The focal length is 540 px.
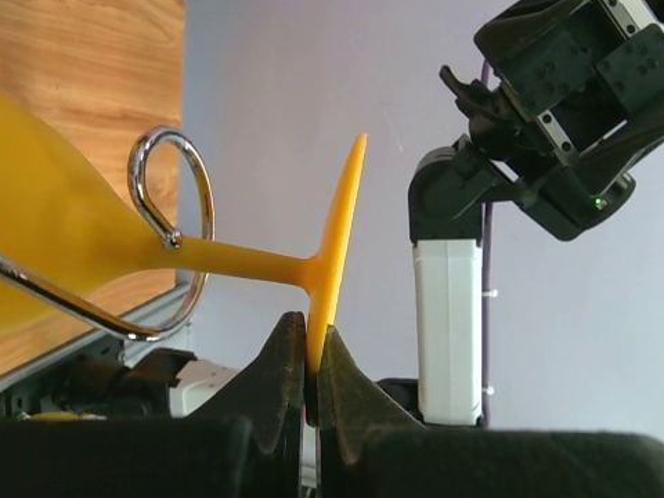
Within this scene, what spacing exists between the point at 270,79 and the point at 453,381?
54.2cm

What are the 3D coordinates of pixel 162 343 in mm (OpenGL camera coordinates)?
(-268, -149, -839)

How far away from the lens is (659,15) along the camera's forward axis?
33.9 centimetres

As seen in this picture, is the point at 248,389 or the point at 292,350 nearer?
the point at 248,389

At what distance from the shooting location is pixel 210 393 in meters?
0.56

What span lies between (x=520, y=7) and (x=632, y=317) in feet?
1.98

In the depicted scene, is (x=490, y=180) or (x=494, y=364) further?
(x=494, y=364)

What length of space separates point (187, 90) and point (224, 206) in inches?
7.49

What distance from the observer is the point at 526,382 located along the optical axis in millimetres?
816

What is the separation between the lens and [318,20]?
0.79 metres

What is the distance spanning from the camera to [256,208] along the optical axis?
860mm

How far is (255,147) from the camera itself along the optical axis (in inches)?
33.15

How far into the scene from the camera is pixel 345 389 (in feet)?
0.30

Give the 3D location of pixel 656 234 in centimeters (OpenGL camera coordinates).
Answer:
(44.1, 2.0, -74.4)

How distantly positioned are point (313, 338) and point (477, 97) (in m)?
0.34

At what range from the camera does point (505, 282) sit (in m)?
0.80

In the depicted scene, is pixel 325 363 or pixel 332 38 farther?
pixel 332 38
